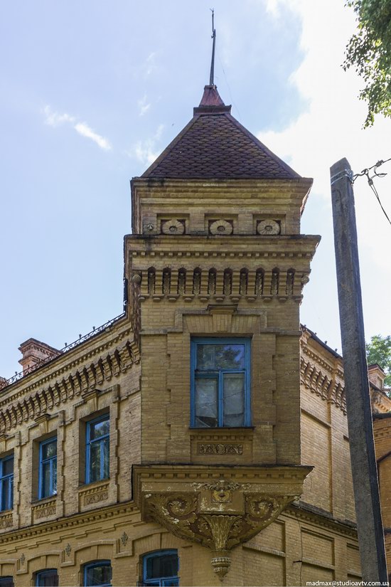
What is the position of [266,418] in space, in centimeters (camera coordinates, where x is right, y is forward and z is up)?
(143, 1703, -249)

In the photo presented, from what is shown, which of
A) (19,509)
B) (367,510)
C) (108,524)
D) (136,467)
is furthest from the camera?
(19,509)

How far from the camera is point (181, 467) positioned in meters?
16.5

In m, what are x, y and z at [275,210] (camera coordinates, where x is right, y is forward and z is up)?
(1.71, 18.22, 1.76)

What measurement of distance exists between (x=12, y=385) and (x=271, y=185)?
11550mm

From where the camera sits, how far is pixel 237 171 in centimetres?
1883

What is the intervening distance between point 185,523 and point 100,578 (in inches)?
202

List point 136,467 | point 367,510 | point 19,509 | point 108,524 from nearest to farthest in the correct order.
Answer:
point 367,510, point 136,467, point 108,524, point 19,509

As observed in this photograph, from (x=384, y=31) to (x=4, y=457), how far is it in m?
17.7

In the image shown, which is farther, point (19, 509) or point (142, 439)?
point (19, 509)

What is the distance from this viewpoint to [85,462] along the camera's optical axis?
73.7 feet

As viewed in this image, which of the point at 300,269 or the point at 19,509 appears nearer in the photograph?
the point at 300,269

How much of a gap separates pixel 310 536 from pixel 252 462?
4279 mm

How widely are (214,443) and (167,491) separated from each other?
131 centimetres

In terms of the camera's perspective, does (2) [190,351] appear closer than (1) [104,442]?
Yes

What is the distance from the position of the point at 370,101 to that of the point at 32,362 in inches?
683

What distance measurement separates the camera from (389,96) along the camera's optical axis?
15164 millimetres

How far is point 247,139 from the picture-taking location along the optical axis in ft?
66.1

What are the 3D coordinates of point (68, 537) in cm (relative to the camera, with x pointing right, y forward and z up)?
(-327, 2192, -628)

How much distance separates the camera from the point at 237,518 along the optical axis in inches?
652

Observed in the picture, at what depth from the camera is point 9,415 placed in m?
26.1

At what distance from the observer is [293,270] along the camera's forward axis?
17.9 meters

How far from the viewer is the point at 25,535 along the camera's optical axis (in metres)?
23.8
